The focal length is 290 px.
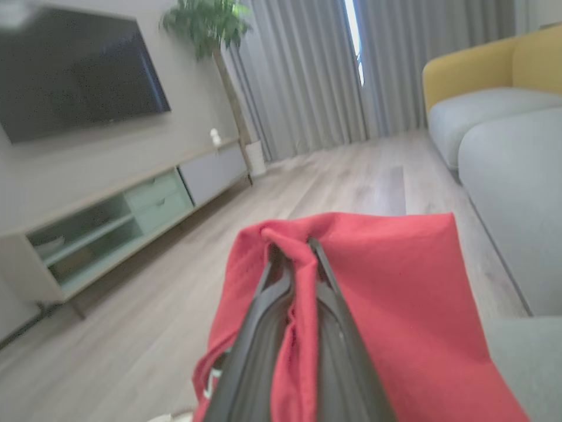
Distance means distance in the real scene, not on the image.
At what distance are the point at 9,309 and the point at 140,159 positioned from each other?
1234 mm

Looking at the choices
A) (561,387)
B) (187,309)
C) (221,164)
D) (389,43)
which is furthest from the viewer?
(389,43)

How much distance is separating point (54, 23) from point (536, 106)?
2588mm

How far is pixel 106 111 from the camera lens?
193.4cm

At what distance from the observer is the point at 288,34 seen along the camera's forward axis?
326.4cm

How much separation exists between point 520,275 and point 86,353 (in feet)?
4.92

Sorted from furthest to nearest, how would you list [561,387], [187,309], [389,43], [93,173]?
[389,43] > [93,173] > [187,309] > [561,387]

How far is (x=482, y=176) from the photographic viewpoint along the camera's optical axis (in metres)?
0.92

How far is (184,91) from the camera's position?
2.74 metres

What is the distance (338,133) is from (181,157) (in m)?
1.90

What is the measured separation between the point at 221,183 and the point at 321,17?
7.040 ft

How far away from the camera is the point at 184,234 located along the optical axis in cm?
218.4

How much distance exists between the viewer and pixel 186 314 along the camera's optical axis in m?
1.19

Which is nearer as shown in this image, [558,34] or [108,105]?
[558,34]

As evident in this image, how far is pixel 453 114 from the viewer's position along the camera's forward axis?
1613 millimetres

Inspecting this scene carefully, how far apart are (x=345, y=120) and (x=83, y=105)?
2.57 m

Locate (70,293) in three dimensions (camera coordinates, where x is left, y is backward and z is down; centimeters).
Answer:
(98.6, -135.0, 38.7)

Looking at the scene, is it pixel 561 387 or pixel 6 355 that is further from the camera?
pixel 6 355

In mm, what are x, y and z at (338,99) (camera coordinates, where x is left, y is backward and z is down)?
(-665, -3342, -1292)

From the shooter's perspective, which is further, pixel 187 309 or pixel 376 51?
pixel 376 51

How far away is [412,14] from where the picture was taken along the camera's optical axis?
110.33 inches

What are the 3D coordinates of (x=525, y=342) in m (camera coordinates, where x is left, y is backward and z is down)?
(-0.258, -0.274, 0.138)

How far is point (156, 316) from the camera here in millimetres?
1250
